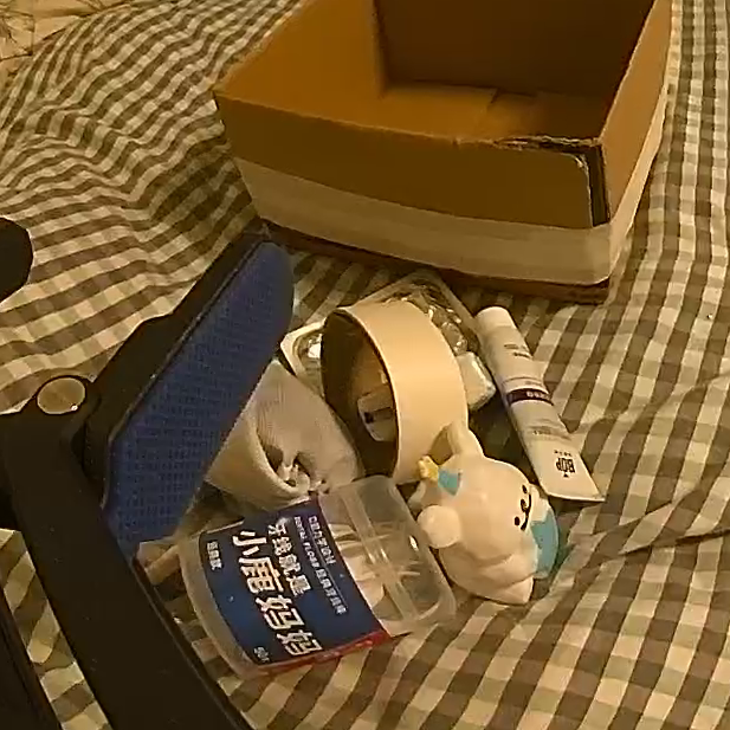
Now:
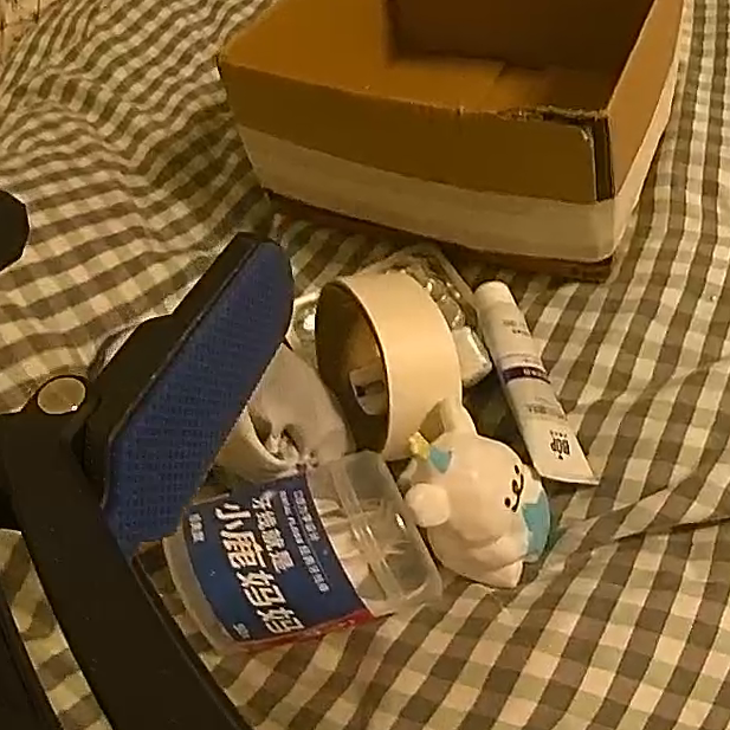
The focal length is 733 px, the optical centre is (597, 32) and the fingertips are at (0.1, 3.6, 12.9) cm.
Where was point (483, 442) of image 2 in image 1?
[490, 463]
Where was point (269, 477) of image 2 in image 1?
[282, 504]
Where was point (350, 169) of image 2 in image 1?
[347, 200]
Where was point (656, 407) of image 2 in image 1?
[657, 424]
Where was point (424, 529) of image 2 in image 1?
[436, 550]
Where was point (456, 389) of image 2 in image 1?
[461, 413]
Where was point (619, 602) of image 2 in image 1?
[628, 614]
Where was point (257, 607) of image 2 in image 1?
[276, 631]
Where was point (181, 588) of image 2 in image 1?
[201, 614]
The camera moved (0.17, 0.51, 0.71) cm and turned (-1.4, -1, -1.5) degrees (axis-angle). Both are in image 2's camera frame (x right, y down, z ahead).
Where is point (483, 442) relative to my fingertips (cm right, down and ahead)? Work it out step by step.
In image 1: (490, 463)
Lens distortion: too large to triangulate
Depth: about 22.7 cm
Right of the camera: about -4.0 cm
Down from the camera: about 14.5 cm
Offset = (right, down, depth) - fingertips = (-4.0, 14.5, 22.7) - (0.1, 3.6, 12.9) = (-4.1, 10.9, 9.8) cm
If I closed now, would that point be between the fingertips? no
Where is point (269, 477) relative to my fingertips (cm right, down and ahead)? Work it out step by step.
In image 1: (282, 504)
Lens distortion: too large to triangulate
Depth: about 21.2 cm
Right of the camera: about -12.0 cm
Down from the camera: about 16.3 cm
Offset = (right, down, depth) - fingertips = (-12.0, 16.3, 21.2) - (0.1, 3.6, 12.9) = (-12.1, 12.7, 8.3) cm
If I closed now, would that point be between the fingertips? no
